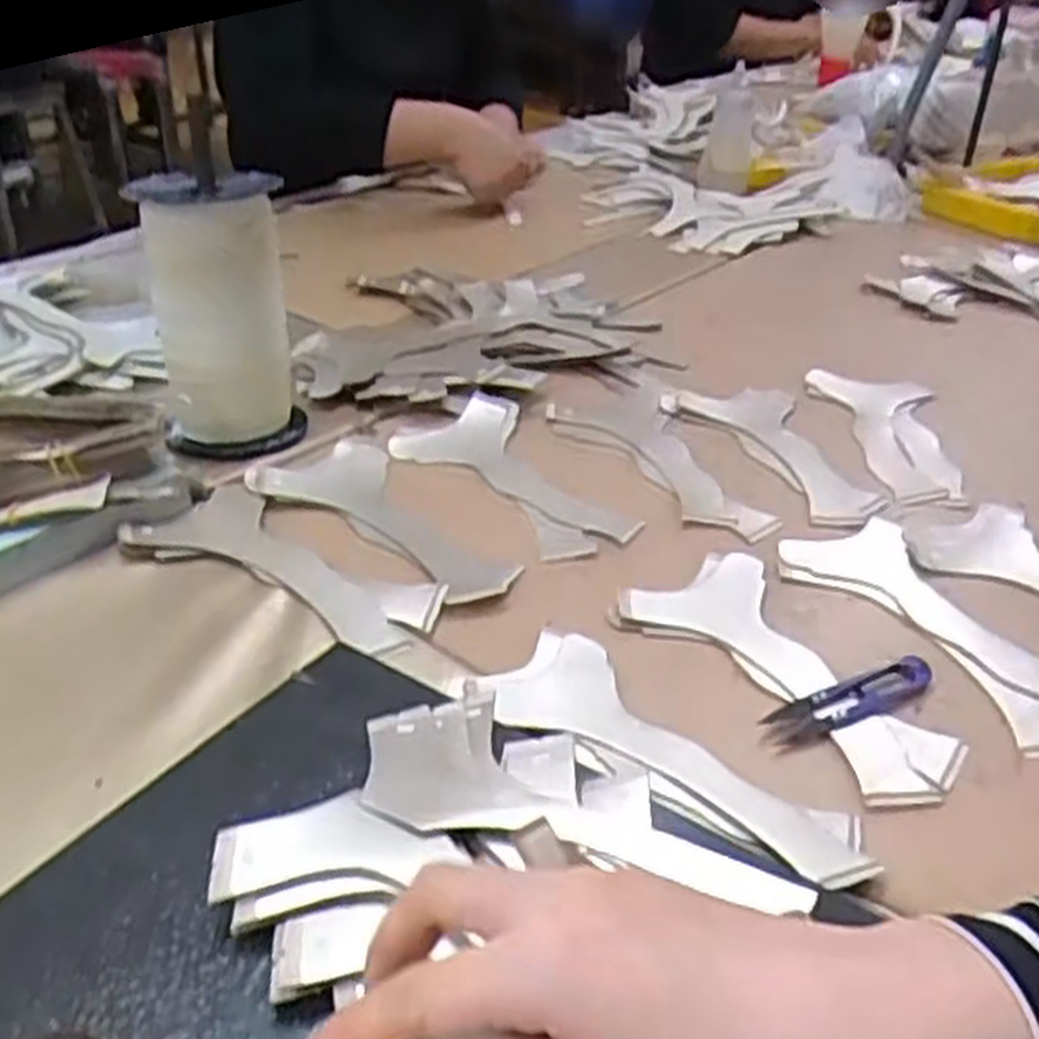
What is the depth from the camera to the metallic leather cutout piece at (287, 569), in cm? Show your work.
Edges: (126, 526), (405, 644)
True size across the view: about 17.3 cm
Size in the image = sqrt((405 - 126)^2 + (644 - 526)^2) = 303 px
Focal length: about 1040 px
Distance from the camera = focal length * true size / size in the image = 1040 * 17.3 / 303 = 59.4 cm
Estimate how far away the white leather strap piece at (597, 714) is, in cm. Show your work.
Edges: (491, 674), (879, 874)
True size across the view: about 20.3 cm
Size in the image = sqrt((879 - 491)^2 + (874 - 674)^2) = 437 px
Distance from the camera = focal length * true size / size in the image = 1040 * 20.3 / 437 = 48.3 cm
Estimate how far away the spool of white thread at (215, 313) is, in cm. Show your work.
Edges: (191, 174), (224, 457)
True size across the view: about 18.7 cm
Size in the image = sqrt((224 - 191)^2 + (457 - 174)^2) = 285 px
Distance from the camera = focal length * true size / size in the image = 1040 * 18.7 / 285 = 68.2 cm
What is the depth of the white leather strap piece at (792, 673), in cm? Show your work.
Edges: (651, 590), (934, 802)
True size across the view: about 18.3 cm
Size in the image = sqrt((934 - 651)^2 + (802 - 590)^2) = 354 px
Distance from the camera = focal length * true size / size in the image = 1040 * 18.3 / 354 = 53.8 cm
